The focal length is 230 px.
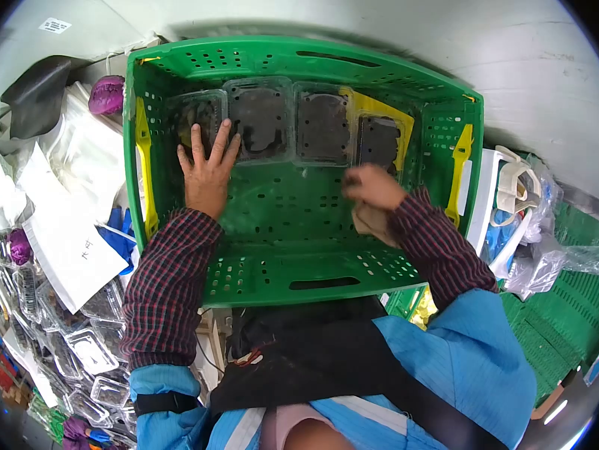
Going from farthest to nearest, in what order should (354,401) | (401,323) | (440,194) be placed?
(440,194), (401,323), (354,401)

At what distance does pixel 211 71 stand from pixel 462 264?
0.527 metres

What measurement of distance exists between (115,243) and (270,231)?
0.355 meters

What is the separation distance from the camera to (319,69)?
357mm

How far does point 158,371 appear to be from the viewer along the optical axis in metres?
0.189

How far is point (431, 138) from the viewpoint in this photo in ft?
1.542

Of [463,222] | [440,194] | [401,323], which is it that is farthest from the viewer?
[440,194]

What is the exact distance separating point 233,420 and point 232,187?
431 mm

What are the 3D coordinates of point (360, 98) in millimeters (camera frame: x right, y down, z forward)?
(139, -285, 451)

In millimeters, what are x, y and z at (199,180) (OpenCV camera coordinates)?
(-159, -72, 340)

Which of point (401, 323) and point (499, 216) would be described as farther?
point (499, 216)

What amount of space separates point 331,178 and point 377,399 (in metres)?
0.447

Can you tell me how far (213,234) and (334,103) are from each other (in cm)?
34.5

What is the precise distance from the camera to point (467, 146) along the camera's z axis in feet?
1.168

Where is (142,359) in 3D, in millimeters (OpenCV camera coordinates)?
(-190, 162, 196)

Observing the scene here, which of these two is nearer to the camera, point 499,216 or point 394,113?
point 394,113

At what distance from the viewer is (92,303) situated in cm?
37.7

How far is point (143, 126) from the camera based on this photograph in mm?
259

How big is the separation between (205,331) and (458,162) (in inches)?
41.85

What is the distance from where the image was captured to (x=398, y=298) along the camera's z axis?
51.00 inches

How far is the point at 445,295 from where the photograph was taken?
297 millimetres

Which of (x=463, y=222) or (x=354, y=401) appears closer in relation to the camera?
(x=354, y=401)

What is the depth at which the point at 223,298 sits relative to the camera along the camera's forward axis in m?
0.355
